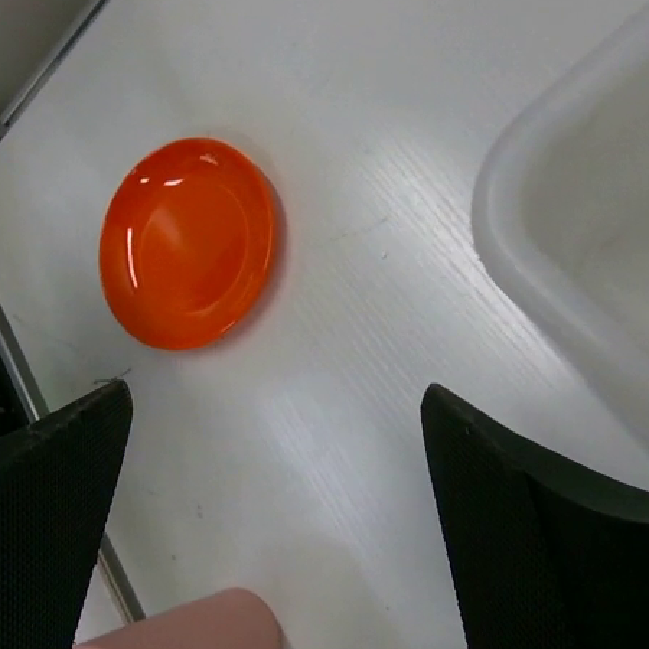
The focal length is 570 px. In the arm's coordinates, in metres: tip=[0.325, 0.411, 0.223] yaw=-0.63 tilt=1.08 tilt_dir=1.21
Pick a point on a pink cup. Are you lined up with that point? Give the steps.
Pink cup: pixel (228, 630)
Going straight down, the gripper lands at: (440, 399)
Gap right in the picture: about -0.113 m
Gap up in the picture: about -0.130 m
Picture right, in the arm's axes = (cos(yaw), sin(yaw)) = (cos(-0.63), sin(-0.63)) = (0.808, -0.589)
Picture up, in the arm's axes = (-sin(yaw), cos(yaw)) = (0.589, 0.808)
Move = gap right * picture right + gap up * picture up = -0.113 * (0.808, -0.589) + (-0.130) * (0.589, 0.808) = (-0.168, -0.038) m
Goal = tip + move = (0.325, 0.411) + (-0.168, -0.038) = (0.157, 0.373) m
Distance to move = sqrt((-0.168)^2 + (-0.038)^2) = 0.172 m
Lined up (within 0.02 m)? 0.172 >= 0.02, so no
